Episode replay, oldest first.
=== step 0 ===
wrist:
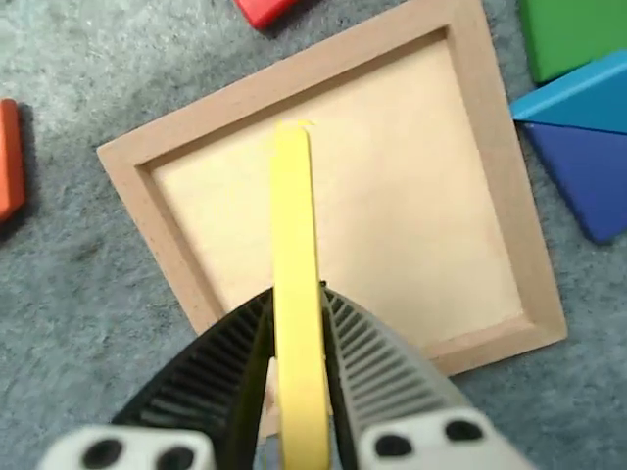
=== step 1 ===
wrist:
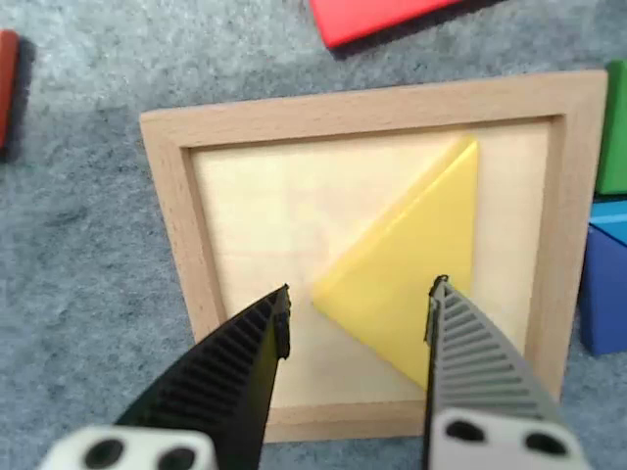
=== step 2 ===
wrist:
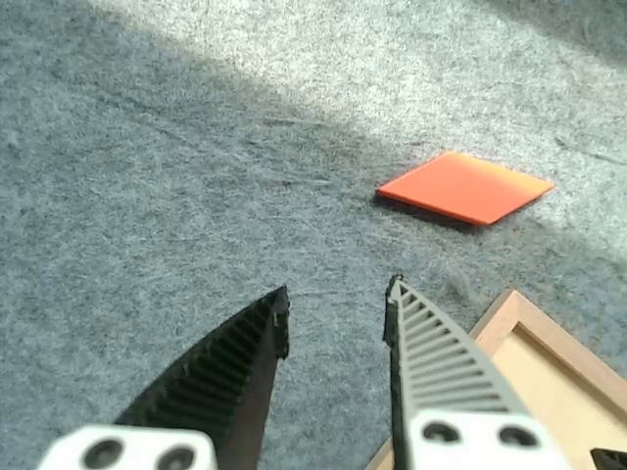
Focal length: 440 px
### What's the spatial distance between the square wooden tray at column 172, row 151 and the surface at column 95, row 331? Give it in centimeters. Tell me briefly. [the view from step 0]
That's roughly 7.9 cm.

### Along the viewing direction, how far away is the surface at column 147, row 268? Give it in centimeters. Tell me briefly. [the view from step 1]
Looks like 14.5 cm.

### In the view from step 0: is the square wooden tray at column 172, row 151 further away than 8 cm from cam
yes

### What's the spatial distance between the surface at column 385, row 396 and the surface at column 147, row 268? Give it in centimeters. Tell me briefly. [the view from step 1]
My estimate is 9.5 cm.

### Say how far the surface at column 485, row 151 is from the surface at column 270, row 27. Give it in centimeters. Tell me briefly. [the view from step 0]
Straight line: 7.5 cm.

